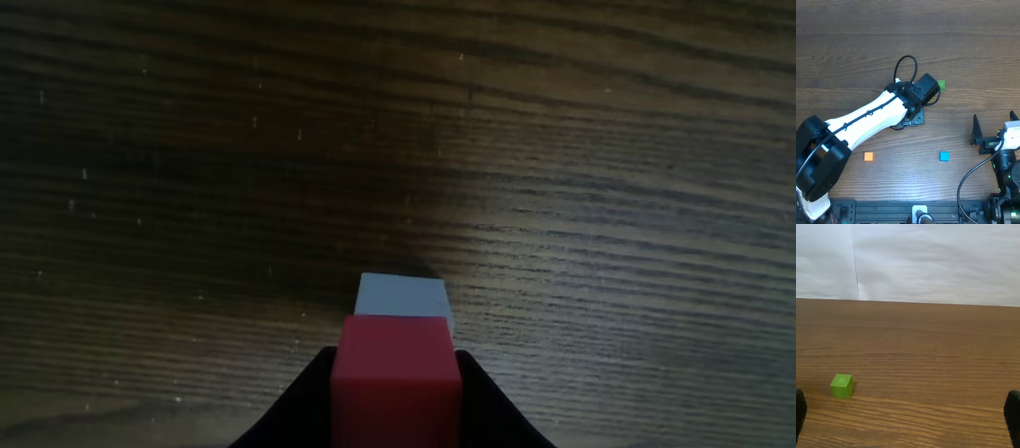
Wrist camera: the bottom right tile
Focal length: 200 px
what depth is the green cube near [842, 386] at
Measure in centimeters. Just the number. 30.3
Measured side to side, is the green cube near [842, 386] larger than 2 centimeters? Yes.
